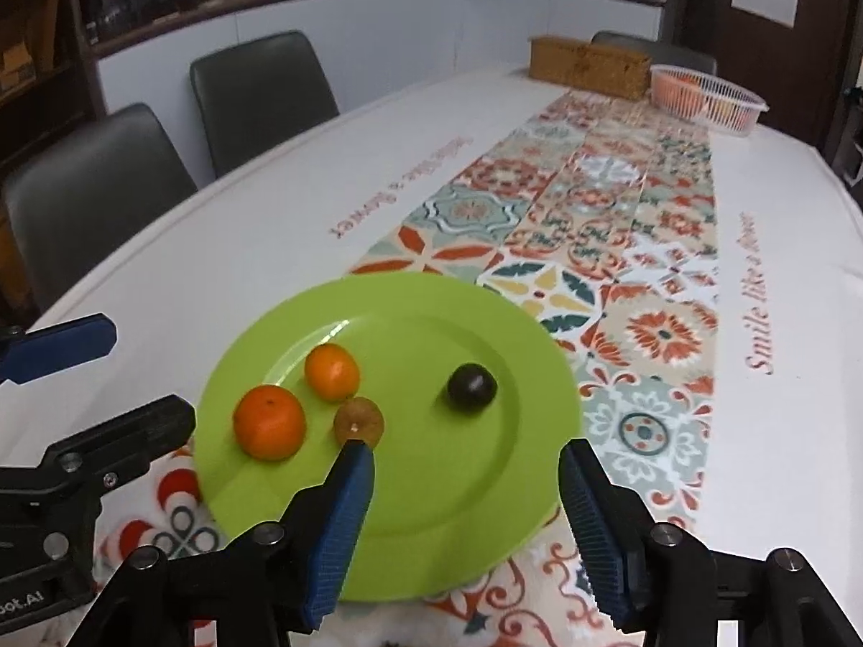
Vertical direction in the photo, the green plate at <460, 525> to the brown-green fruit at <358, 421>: up.
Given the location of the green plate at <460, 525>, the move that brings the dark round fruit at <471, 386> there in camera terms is 0.5 cm to the left, 5.9 cm down and 4.4 cm back.
